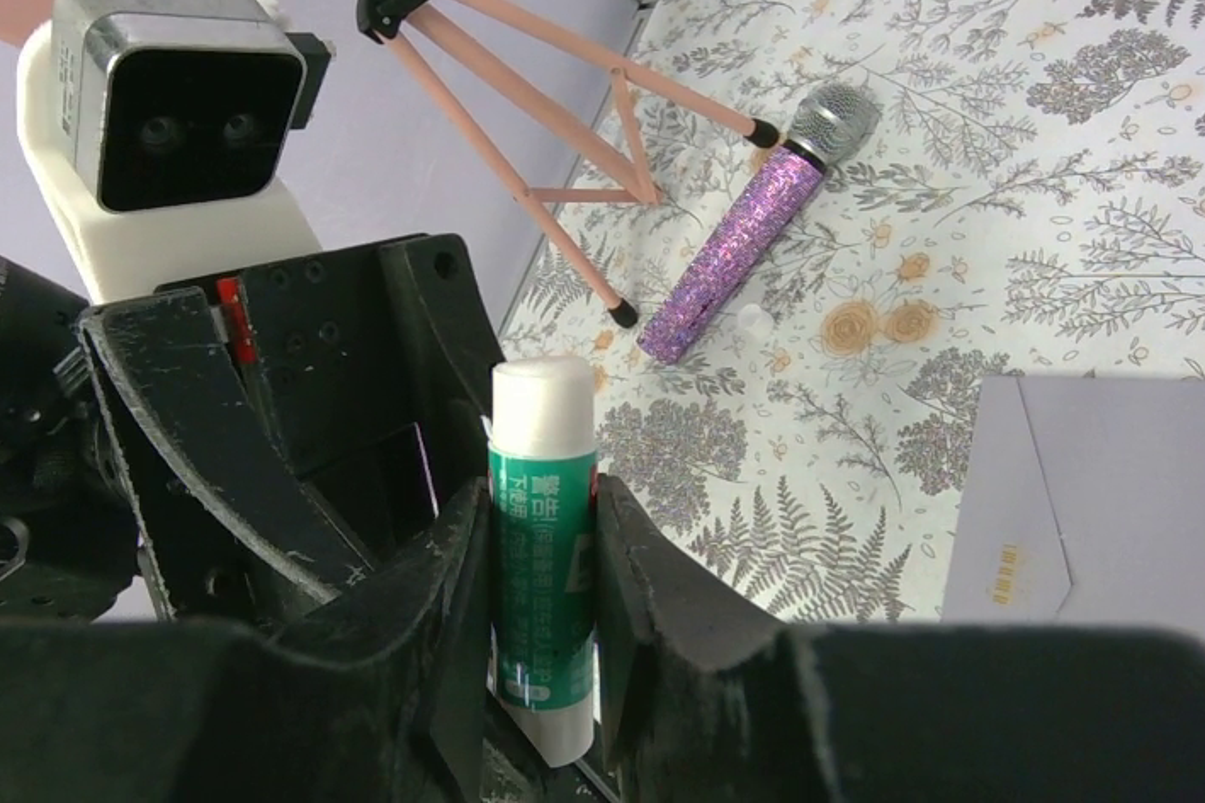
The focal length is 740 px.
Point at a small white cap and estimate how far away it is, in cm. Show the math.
Position in the image: (543, 387)
Edges: (493, 407), (594, 407)
Span in pixels = 594 - 493 = 101 px
Real span ≈ 1.7 cm
Distance = focal length · real span / span in pixels = 740 · 1.7 / 101 = 12.5 cm
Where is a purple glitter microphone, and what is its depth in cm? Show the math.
Position in the image: (838, 114)
Edges: (656, 357), (857, 89)
Span in pixels = √((857 - 656)² + (357 - 89)²) = 335 px
Real span ≈ 23.6 cm
Distance = focal length · real span / span in pixels = 740 · 23.6 / 335 = 52.1 cm
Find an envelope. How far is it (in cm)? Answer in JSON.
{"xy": [1098, 475], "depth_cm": 36.9}
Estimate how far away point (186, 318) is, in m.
0.145
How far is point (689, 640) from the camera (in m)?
0.070
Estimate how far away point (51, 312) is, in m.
0.206
